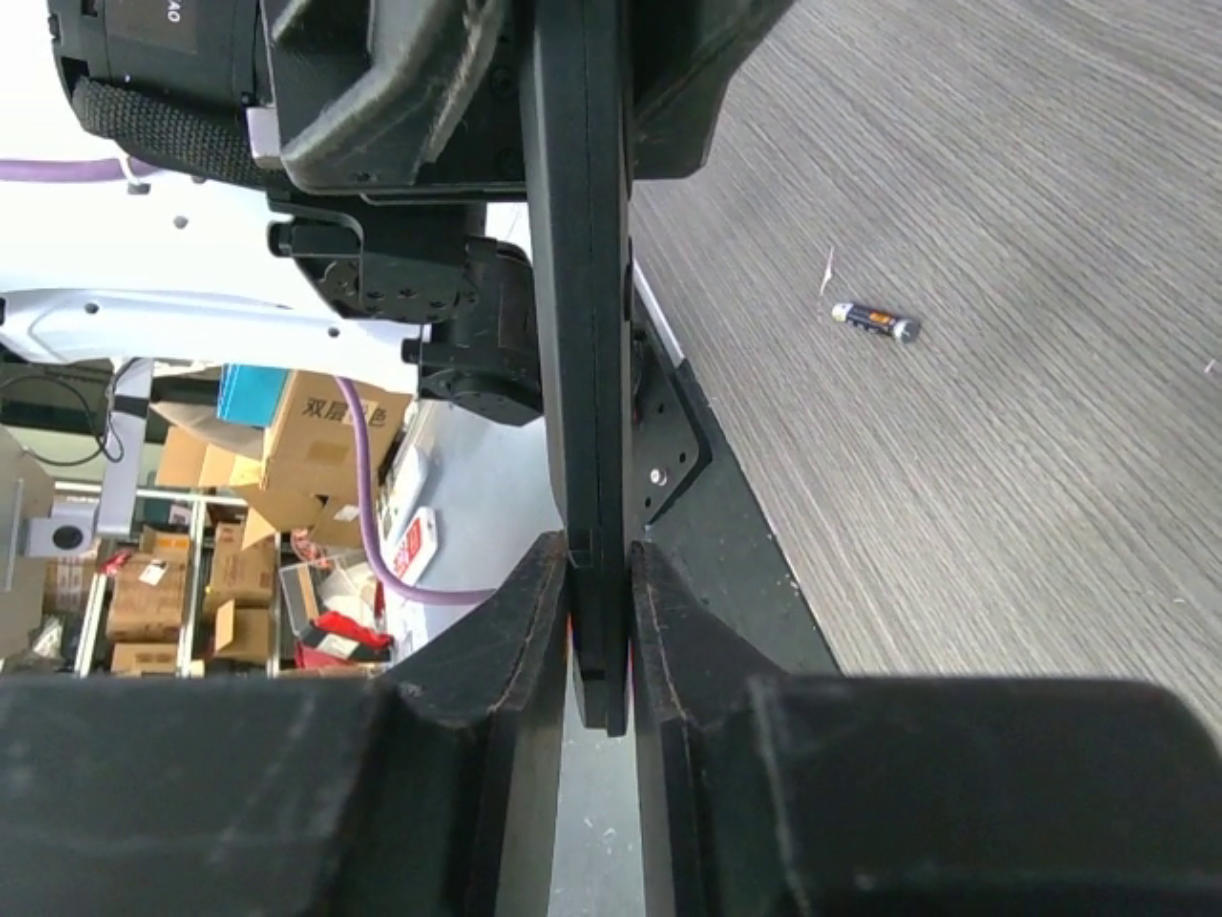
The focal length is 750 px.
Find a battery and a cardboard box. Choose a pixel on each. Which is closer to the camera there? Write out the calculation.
Battery: pixel (871, 319), depth ~ 31.8 cm
Cardboard box: pixel (149, 587), depth ~ 358.4 cm
Depths: 31.8 < 358.4
Closer to the camera: battery
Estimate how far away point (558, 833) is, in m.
0.494
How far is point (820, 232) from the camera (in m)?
0.363
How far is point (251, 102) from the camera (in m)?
0.193
